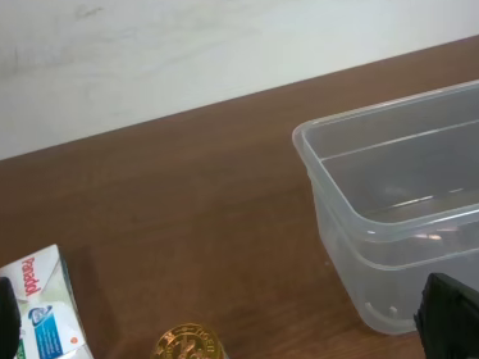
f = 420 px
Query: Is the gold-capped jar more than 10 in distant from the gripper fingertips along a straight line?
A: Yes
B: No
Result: B
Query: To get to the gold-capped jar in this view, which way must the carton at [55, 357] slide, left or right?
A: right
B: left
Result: A
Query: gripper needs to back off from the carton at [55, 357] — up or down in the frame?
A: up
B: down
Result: A
